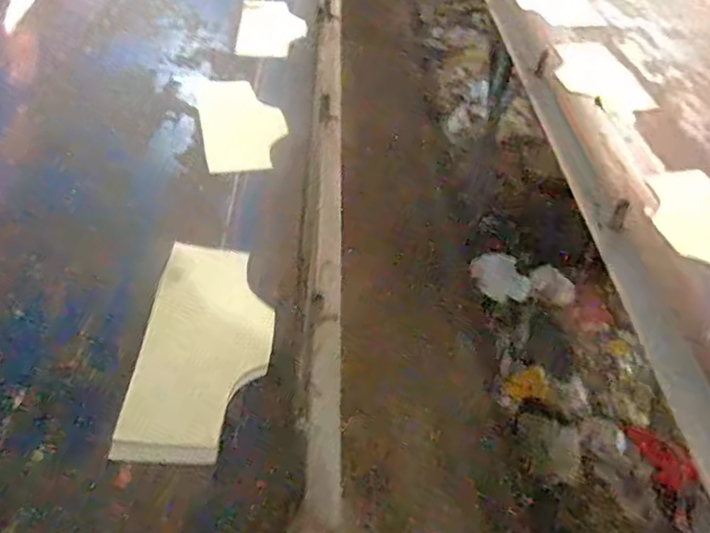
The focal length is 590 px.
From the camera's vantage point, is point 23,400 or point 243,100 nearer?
point 23,400

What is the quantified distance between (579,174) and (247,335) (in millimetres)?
754

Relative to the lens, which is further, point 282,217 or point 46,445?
point 282,217

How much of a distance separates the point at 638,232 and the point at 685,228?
0.118 m

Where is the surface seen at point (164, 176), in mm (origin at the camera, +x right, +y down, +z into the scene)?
(-349, -164, 1056)

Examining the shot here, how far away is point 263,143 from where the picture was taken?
1.158m

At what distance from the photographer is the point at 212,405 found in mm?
738

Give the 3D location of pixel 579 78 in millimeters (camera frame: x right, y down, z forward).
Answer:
(540, -457, 1453)

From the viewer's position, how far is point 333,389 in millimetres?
778

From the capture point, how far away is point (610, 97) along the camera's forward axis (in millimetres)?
1401

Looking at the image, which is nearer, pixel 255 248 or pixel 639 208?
pixel 255 248

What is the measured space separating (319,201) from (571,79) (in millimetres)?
803

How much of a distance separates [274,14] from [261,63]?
0.993 ft

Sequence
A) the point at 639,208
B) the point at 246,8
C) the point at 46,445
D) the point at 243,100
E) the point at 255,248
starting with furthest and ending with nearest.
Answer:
1. the point at 246,8
2. the point at 243,100
3. the point at 639,208
4. the point at 255,248
5. the point at 46,445

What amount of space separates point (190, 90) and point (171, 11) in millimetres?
459

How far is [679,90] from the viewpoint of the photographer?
1.426m

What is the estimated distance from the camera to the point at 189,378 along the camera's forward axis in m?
0.750

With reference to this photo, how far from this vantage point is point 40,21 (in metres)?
1.483

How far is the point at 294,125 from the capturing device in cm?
124.8

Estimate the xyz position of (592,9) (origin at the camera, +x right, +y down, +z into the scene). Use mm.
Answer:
(697, -760, 1761)

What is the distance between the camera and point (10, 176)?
3.314 ft

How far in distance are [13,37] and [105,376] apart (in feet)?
3.544

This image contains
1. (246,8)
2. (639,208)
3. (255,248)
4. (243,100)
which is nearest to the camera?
(255,248)
